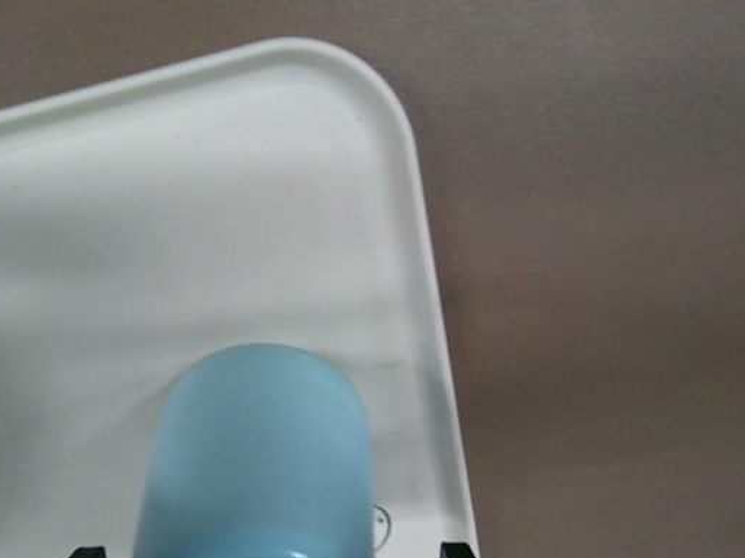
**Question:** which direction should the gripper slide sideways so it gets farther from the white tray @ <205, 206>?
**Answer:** Right.

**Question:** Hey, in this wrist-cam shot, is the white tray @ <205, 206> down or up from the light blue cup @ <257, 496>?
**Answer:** Up.

